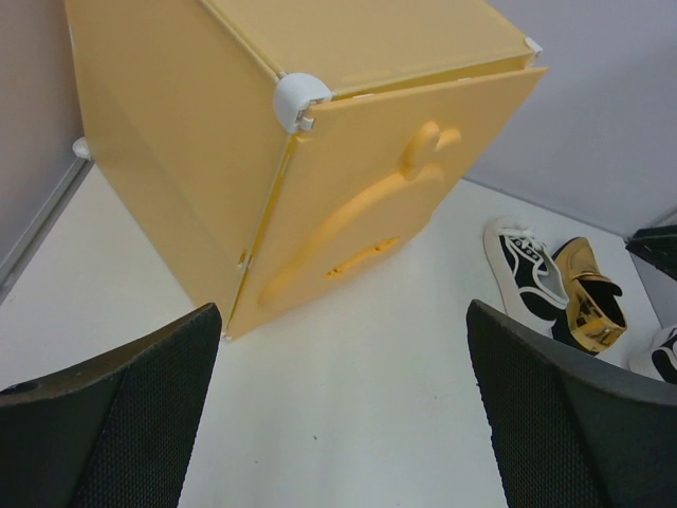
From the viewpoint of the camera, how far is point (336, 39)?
0.299m

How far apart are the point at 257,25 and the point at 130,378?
0.831ft

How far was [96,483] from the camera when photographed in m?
0.079

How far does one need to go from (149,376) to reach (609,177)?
41.30 inches

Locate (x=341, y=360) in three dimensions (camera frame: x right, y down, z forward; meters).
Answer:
(-0.005, 0.141, 0.559)

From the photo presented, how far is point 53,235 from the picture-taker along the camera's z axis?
51.4 centimetres

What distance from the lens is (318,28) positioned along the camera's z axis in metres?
0.299

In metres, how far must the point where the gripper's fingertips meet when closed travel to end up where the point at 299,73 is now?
0.171

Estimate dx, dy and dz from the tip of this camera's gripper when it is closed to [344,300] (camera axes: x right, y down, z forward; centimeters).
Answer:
(0.1, 4.7, 46.6)

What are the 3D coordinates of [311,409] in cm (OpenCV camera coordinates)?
(-4.1, 18.9, 50.9)

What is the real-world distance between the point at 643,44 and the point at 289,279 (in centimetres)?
72.2

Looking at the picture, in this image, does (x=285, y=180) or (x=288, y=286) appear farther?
(x=288, y=286)

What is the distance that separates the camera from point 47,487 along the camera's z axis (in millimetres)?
69

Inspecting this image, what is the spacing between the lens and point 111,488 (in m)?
0.084

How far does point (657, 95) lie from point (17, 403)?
3.242 ft

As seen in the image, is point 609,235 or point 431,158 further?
point 609,235

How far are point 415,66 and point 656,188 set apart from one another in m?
0.889

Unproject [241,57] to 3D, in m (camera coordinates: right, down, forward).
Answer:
(-0.067, -0.128, 0.266)

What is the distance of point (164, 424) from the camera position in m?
0.106

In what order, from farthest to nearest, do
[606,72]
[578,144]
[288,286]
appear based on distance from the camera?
1. [578,144]
2. [606,72]
3. [288,286]

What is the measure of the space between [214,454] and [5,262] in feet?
1.114

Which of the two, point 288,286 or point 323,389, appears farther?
point 323,389

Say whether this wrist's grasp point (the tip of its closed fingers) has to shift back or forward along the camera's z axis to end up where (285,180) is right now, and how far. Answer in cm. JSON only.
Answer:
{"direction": "forward", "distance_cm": 14.6}

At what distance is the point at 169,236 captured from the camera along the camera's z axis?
1.615ft

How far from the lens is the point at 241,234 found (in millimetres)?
361

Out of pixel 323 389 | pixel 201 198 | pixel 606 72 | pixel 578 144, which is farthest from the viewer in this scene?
pixel 578 144

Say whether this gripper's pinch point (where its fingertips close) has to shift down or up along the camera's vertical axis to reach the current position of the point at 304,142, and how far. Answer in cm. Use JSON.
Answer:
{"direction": "up", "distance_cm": 9.2}
